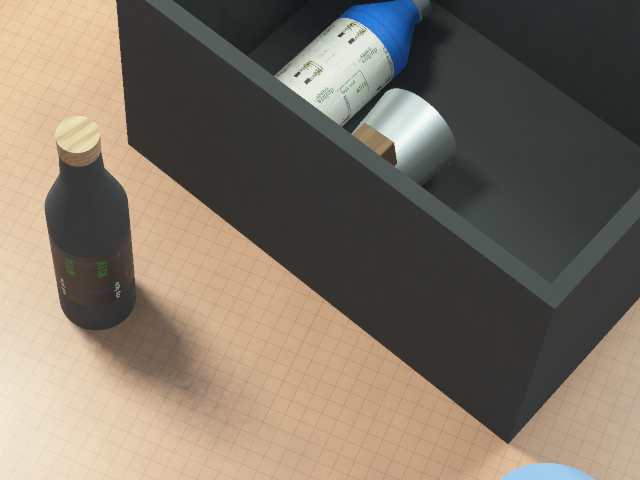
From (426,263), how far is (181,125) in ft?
0.81

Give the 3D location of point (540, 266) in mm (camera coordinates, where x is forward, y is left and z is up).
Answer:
(1432, -177, -21)

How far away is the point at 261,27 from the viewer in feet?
4.95

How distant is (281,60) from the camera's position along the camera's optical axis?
4.990 ft

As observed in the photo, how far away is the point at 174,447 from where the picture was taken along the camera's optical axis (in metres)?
1.34

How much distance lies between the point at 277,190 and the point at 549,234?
247 mm

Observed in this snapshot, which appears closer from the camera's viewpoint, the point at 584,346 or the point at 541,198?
the point at 584,346

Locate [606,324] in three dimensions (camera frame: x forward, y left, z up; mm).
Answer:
(1375, -221, -65)

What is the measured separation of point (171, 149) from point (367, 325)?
0.21 meters

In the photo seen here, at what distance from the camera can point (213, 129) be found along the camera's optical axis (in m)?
1.34

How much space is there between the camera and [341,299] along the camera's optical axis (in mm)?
1388

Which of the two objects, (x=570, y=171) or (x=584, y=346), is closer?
(x=584, y=346)

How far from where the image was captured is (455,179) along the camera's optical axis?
1.47 metres

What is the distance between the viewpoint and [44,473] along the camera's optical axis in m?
1.33

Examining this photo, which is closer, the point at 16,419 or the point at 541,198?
the point at 16,419

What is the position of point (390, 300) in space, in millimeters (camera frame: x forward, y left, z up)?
(1328, -52, -45)

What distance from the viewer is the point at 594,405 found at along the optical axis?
1.38 metres

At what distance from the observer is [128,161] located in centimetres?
146.6

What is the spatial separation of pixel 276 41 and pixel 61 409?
38.2cm

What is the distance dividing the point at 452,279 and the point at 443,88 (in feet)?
1.04

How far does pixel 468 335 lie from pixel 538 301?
0.375ft
